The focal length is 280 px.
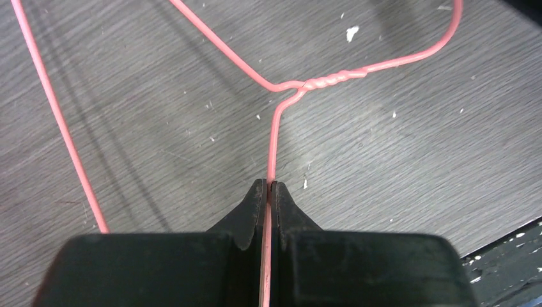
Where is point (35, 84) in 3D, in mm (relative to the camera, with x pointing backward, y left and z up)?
(-176, 152, 46)

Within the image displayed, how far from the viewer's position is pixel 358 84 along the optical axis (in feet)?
0.618

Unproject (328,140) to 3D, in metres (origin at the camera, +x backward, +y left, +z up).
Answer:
(-0.194, -0.040, 0.010)

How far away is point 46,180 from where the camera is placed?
18.6 cm

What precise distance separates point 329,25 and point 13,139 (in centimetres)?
22.2

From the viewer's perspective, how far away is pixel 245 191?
0.644 ft

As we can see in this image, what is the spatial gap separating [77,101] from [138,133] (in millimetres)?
44

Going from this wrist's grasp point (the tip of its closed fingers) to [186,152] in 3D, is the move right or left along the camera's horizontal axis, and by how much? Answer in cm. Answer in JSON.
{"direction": "left", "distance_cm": 5.5}

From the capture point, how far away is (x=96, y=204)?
0.191 m

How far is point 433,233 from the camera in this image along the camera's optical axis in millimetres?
210

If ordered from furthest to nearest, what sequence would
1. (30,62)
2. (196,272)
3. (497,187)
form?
1. (497,187)
2. (30,62)
3. (196,272)

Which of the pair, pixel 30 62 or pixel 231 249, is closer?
pixel 231 249

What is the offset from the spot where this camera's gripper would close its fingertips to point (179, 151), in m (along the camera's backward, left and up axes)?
(-0.039, 0.060, 0.021)

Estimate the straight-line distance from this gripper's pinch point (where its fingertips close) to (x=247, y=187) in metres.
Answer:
0.049

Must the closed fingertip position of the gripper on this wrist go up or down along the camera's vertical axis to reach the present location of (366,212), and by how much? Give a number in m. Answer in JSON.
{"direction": "down", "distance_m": 0.025}

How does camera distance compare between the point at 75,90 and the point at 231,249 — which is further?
the point at 75,90

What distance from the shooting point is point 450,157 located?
0.201 m

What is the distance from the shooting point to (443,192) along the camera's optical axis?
0.205m

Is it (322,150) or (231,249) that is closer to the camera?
(231,249)

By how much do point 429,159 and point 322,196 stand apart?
83 millimetres

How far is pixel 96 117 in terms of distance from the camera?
18.2 centimetres

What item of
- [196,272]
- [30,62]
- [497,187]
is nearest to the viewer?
[196,272]

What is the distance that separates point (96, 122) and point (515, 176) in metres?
0.305

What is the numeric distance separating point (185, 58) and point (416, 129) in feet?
0.547

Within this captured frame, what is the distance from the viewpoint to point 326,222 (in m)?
0.204

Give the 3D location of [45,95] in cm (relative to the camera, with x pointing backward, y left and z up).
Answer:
(-17.7, 14.6, 3.9)

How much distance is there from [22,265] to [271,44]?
9.19 inches
